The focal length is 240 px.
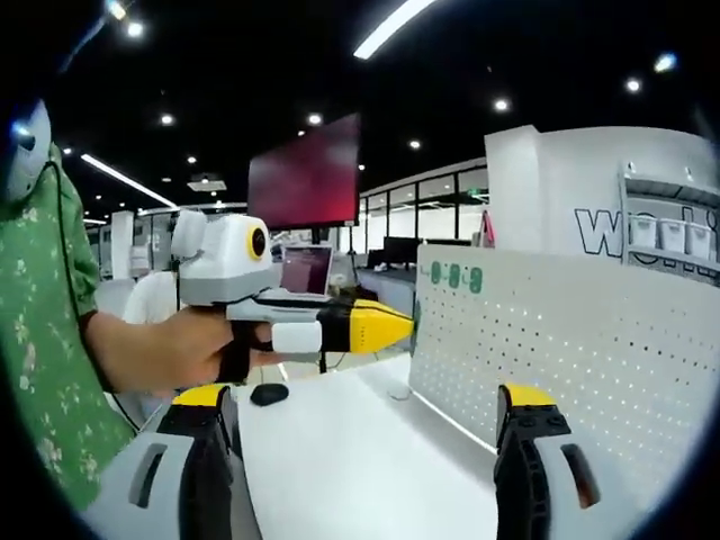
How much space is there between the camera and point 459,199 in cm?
370.3

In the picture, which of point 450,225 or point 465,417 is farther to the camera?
point 450,225

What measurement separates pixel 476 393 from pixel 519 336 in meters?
0.147

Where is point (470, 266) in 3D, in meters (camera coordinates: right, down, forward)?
(0.187, -0.022, 0.386)

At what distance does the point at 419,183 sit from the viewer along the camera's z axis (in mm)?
4586

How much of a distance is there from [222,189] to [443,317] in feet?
19.547

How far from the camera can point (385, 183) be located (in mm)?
5285

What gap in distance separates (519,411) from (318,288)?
0.803 meters

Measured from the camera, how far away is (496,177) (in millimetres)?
2294

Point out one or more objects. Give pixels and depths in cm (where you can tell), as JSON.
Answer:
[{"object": "green sleeve", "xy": [79, 253]}, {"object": "red screen", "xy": [306, 174], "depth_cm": 71.7}, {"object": "green hooks", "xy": [453, 275], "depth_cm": 42.4}, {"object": "plate", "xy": [574, 349]}, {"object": "white table", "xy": [338, 450], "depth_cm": 36.1}]

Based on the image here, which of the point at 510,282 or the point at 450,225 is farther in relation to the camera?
the point at 450,225

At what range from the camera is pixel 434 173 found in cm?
410.7

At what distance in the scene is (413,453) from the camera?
1.143ft

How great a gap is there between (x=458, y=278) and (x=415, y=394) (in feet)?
1.068

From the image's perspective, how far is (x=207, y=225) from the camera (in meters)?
0.142

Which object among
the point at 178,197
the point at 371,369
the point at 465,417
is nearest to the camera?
the point at 465,417

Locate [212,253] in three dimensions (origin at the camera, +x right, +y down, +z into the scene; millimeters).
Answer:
(-105, -17, 141)

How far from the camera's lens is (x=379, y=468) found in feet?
1.041
